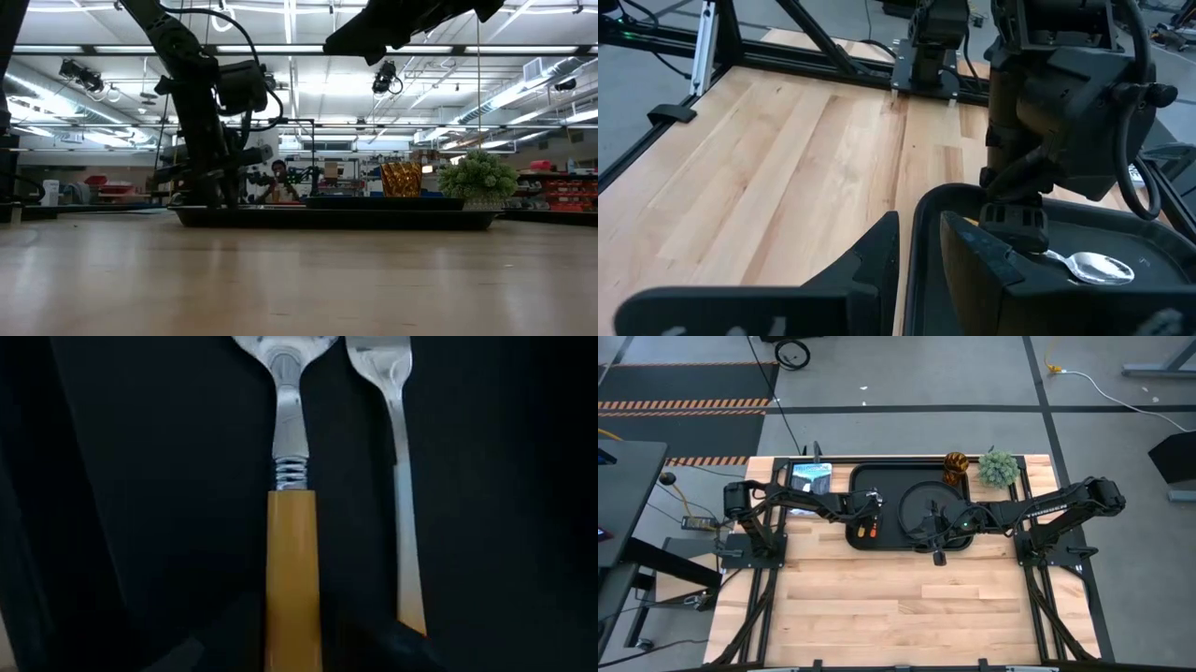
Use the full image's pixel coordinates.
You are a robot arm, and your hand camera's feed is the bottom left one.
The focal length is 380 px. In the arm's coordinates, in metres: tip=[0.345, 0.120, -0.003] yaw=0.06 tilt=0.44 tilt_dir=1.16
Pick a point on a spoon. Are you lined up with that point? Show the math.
Spoon: at (292, 621)
Spot straight below the gripper: (300, 609)
Error right in the image ≈ -0.005 m
Error up in the image ≈ -0.002 m
Image right, in the arm's axes = (cos(yaw), sin(yaw)) = (cos(0.06), sin(0.06)) = (0.998, 0.060)
Image up, in the arm's axes = (-sin(yaw), cos(yaw)) = (-0.060, 0.998)
Move = error right × image right + error up × image up = -0.005 × (0.998, 0.060) + (-0.002) × (-0.060, 0.998) = (-0.005, -0.002) m
Goal = tip + move = (0.345, 0.120) + (-0.005, -0.002) = (0.340, 0.118) m
Distance to move = √((-0.005)² + (-0.002)²) = 0.005 m
Lined up (within 0.02 m)? 0.005 < 0.02, so yes
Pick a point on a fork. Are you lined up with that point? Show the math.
Fork: at (406, 494)
Spot straight below the gripper: (300, 609)
Error right in the image ≈ 0.027 m
Error up in the image ≈ 0.032 m
Image right, in the arm's axes = (cos(yaw), sin(yaw)) = (cos(0.06), sin(0.06)) = (0.998, 0.060)
Image up, in the arm's axes = (-sin(yaw), cos(yaw)) = (-0.060, 0.998)
Move = error right × image right + error up × image up = 0.027 × (0.998, 0.060) + 0.032 × (-0.060, 0.998) = (0.025, 0.034) m
Goal = tip + move = (0.345, 0.120) + (0.025, 0.034) = (0.370, 0.154) m
Distance to move = √(0.025² + 0.034²) = 0.042 m
Lined up (within 0.02 m)? 0.042 ≥ 0.02, so no
